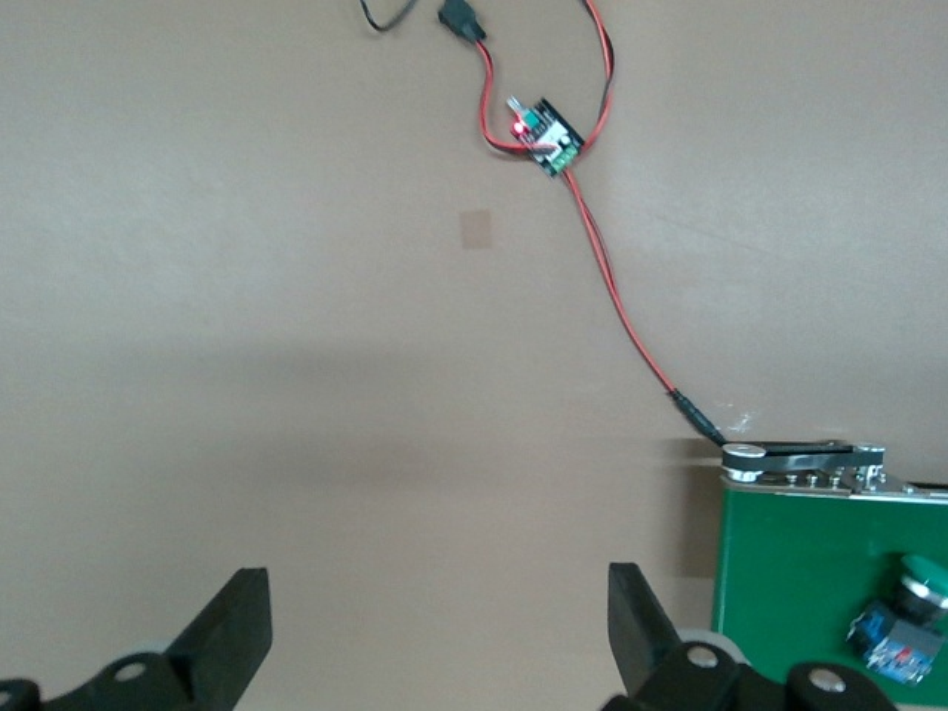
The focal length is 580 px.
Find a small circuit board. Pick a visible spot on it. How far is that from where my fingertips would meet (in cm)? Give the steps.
Where the fingertips would meet: pixel (442, 579), depth: about 16.4 cm
Small circuit board: pixel (538, 126), depth: about 42.8 cm
Ahead = object depth - fingertip depth = 42.8 - 16.4 = 26.4 cm
Right of the fingertips: about 5.5 cm
Down from the fingertips: about -23.8 cm
Total distance = sqrt(ahead^2 + right^2 + down^2) = sqrt(26.4^2 + 5.5^2 + (-23.8)^2) = 36.0 cm
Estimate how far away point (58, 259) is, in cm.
47.5
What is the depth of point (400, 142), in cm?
44.5
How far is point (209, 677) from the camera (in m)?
0.12
